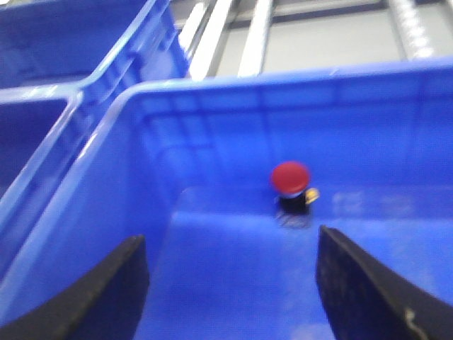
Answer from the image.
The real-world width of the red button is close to 4 centimetres.
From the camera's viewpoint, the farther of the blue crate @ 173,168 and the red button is the blue crate.
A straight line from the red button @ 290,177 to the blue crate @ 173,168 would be 15 centimetres long.
